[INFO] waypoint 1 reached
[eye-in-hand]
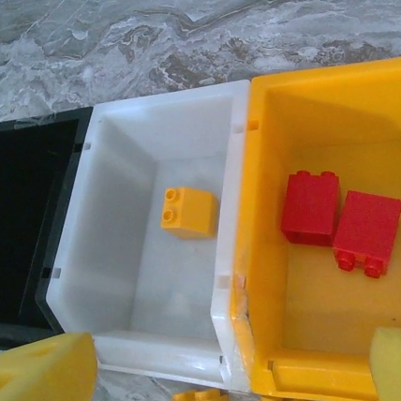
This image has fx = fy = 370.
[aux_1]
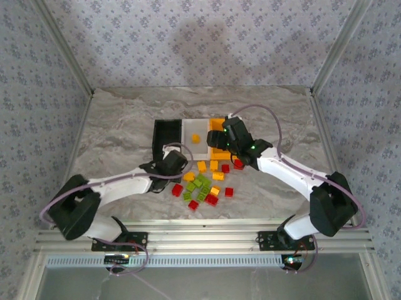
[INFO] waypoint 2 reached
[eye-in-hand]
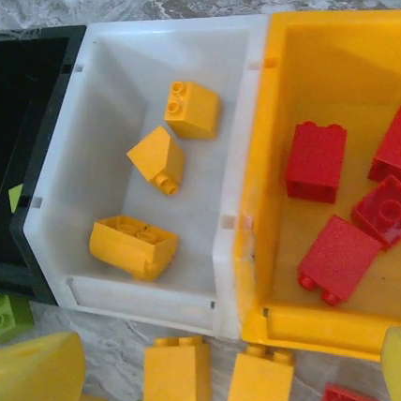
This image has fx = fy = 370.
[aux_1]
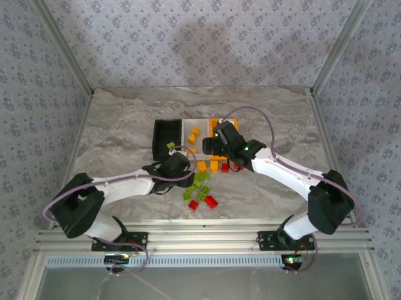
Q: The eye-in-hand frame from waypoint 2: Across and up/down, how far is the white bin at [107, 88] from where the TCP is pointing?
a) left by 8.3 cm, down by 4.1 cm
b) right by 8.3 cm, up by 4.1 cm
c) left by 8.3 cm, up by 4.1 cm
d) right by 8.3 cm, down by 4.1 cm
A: c
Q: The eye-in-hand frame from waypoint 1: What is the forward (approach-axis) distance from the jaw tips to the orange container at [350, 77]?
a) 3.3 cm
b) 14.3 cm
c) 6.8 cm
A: b
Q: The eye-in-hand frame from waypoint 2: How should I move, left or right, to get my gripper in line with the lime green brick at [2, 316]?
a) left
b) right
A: a
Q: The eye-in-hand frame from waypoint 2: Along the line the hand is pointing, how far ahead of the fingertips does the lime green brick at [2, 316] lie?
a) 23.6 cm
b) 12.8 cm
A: b
